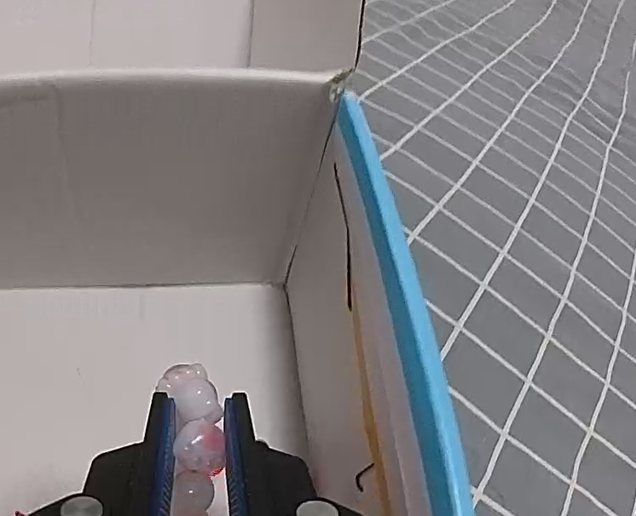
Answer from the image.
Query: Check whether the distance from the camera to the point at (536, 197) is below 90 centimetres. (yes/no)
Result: yes
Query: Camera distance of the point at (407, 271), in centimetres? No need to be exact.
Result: approx. 13 centimetres
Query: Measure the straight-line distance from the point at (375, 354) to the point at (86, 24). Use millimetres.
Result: approx. 328 millimetres
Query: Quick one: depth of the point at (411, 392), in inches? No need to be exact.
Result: approx. 5 inches
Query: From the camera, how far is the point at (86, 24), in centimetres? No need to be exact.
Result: approx. 33 centimetres
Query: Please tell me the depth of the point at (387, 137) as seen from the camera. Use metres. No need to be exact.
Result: approx. 0.37 metres
